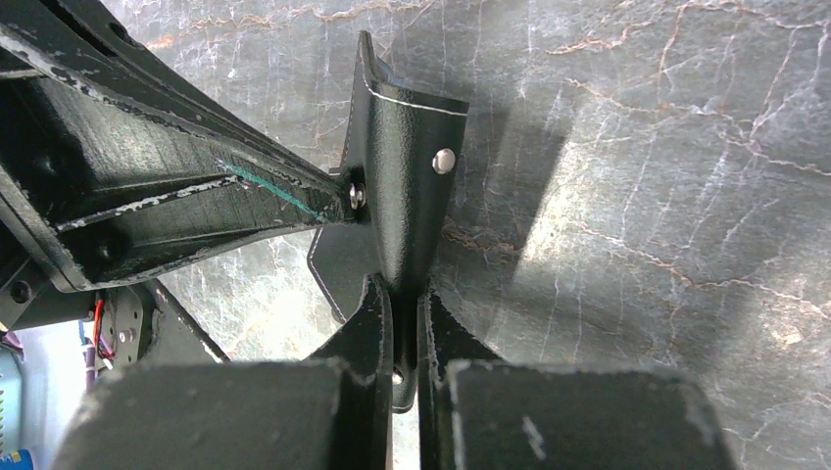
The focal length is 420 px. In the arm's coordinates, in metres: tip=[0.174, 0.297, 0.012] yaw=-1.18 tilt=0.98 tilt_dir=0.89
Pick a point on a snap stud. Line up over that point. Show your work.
Snap stud: at (445, 160)
Spot straight below the gripper: (433, 277)
Gap right in the picture ~ 0.027 m
Gap up in the picture ~ 0.040 m
Picture right, in the arm's axes = (cos(yaw), sin(yaw)) = (cos(-1.18), sin(-1.18)) = (0.381, -0.925)
Picture up, in the arm's axes = (-sin(yaw), cos(yaw)) = (0.925, 0.381)
Move = gap right * picture right + gap up * picture up = 0.027 * (0.381, -0.925) + 0.040 * (0.925, 0.381) = (0.047, -0.010) m
Goal = tip + move = (0.174, 0.297) + (0.047, -0.010) = (0.221, 0.287) m
Distance to move = sqrt(0.047**2 + (-0.010)**2) = 0.048 m
Lined up before moving (within 0.02 m)? 0.048 >= 0.02, so no
